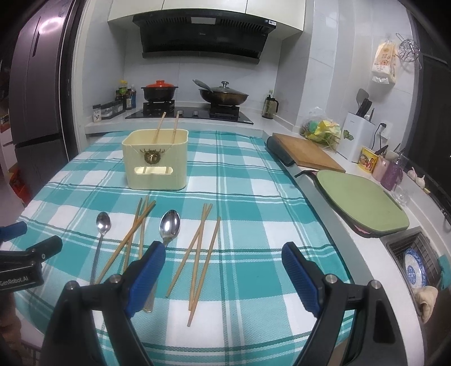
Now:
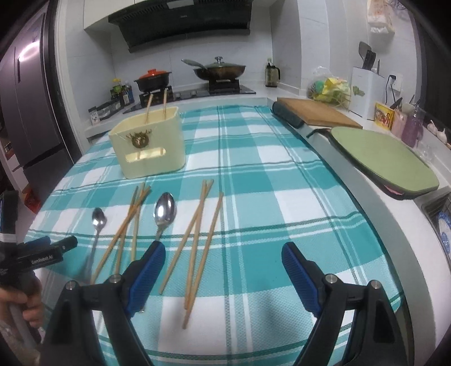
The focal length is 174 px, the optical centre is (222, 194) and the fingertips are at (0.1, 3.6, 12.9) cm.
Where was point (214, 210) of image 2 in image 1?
[213, 231]
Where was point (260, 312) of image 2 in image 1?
[250, 315]
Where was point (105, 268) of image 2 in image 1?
[111, 271]
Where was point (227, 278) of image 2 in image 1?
[223, 287]
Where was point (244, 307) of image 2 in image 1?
[237, 310]
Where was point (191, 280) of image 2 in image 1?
[194, 287]
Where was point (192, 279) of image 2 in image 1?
[195, 286]
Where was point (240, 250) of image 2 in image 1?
[234, 266]
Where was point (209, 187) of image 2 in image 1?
[208, 210]
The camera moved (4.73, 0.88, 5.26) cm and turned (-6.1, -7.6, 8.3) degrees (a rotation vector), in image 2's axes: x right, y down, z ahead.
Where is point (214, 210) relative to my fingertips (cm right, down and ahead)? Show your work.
In image 1: (213, 231)
Lens distortion: small
Corrected for the turn = (213, 231) rotated by (6.1, 7.6, -8.3) degrees = (240, 211)
Disparity in x = 240 - 214 = 26 px
Pixels from centre = 240 - 222 = 18 px
Depth = (focal length × move right - pixels from centre × move ahead) / disparity = (174 × 4.73 - 18 × 5.26) / 26 = (823.02 - 94.68) / 26 = 728.34 / 26 = 28.0 cm
Right of the camera = (x - centre x) × depth / focal length = (214 - 222) × 28.0 / 174 = -1.3 cm
Down from the camera = (y - centre y) × depth / focal length = (210 - 194) × 28.0 / 174 = 2.6 cm
Offset = (right, down, depth) - fingertips = (-1.3, 2.6, 28.0) - (0.1, 3.6, 12.9) = (-1.4, -1.0, 15.1) cm
Between the fingers? no
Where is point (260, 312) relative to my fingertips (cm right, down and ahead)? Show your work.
In image 1: (250, 315)
Lens distortion: too large to triangulate
Depth by eye ≈ 15.9 cm
Right of the camera ≈ 4.2 cm
Down from the camera ≈ 13.3 cm
Offset = (right, down, depth) - fingertips = (4.2, 13.3, 15.9) - (0.1, 3.6, 12.9) = (4.1, 9.7, 3.0) cm
Between the fingers? no
